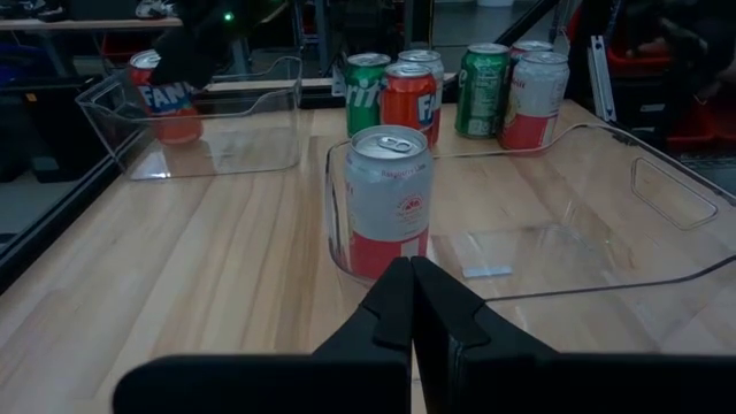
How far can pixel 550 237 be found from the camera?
0.370m

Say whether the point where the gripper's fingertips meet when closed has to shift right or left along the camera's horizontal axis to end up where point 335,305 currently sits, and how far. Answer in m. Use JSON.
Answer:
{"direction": "left", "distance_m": 0.039}

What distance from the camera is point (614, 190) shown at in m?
0.437

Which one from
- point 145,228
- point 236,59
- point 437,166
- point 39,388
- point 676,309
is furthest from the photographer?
point 236,59

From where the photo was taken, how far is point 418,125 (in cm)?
43.5

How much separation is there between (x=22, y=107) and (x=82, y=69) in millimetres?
1419

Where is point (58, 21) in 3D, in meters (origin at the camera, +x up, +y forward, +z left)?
(1.206, 2.350, 1.991)

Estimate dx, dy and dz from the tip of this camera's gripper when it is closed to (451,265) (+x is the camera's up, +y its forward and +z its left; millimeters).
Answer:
(-31, 232, -64)

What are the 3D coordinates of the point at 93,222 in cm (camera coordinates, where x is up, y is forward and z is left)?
(-1.3, 40.6, 30.5)

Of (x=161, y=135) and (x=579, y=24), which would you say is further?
(x=579, y=24)

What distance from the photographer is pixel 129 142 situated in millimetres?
465

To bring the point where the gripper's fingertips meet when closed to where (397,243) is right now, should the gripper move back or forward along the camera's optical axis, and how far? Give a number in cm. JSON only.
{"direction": "forward", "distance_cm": 16.7}

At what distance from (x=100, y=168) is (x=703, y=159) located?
226.1 centimetres

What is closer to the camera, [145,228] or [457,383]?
[457,383]

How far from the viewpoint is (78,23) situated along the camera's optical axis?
7.502ft

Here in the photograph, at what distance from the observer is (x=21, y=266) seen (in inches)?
13.54

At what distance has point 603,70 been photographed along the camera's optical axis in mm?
627

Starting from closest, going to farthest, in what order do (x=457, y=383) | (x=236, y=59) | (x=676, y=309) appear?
(x=457, y=383) < (x=676, y=309) < (x=236, y=59)

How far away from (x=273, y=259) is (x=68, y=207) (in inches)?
10.01

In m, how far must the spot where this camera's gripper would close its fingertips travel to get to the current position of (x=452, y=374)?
0.046

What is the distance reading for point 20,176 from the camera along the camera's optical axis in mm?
2181

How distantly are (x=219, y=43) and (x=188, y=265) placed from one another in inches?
10.18

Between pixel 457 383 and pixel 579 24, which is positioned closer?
pixel 457 383

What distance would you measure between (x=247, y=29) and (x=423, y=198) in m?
0.326

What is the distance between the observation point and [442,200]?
42.7 cm

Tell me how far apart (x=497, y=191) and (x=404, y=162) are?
0.230 metres

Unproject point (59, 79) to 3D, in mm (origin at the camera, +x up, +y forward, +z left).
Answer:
(735, 2072, 1751)
